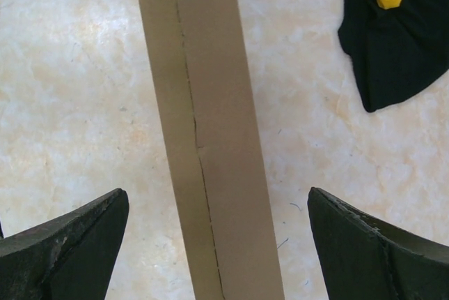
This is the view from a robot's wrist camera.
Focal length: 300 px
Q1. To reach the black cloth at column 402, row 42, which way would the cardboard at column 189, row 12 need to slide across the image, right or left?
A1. right

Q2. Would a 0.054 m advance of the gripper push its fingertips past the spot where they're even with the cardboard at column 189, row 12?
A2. no

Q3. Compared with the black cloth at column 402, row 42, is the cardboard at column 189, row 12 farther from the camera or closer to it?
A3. closer

